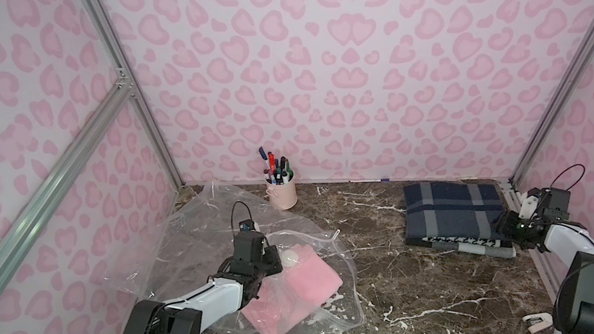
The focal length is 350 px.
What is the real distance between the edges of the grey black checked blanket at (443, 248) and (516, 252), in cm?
20.2
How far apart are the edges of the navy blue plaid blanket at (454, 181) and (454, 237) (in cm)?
19.3
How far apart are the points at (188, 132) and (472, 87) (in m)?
0.870
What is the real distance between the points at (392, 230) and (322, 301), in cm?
32.5
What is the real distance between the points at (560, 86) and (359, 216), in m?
0.677
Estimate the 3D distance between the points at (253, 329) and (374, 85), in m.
0.737
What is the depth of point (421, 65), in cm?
96.3
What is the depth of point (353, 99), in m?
1.038
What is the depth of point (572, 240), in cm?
62.6
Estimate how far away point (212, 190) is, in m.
1.180
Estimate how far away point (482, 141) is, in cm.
114.8
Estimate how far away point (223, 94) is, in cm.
101.7
